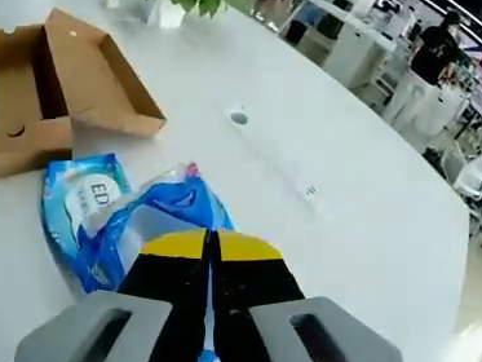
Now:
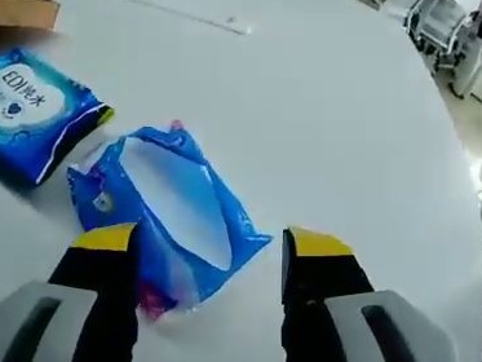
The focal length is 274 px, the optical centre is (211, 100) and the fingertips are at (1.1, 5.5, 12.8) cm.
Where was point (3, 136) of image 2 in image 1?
[75, 244]
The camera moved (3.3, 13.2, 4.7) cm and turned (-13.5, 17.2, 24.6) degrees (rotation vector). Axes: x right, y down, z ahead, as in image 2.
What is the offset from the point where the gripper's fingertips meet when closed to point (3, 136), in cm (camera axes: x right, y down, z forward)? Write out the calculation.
Match in image 1: (75, 244)
Lens distortion: too large to triangulate
Depth by eye ≈ 18.1 cm
Right of the camera ≈ -17.6 cm
Down from the camera ≈ 3.0 cm
Offset = (right, down, depth) - fingertips = (-17.6, 3.0, 18.1) - (1.1, 5.5, 12.8) = (-18.7, -2.5, 5.3) cm
Between the fingers? no
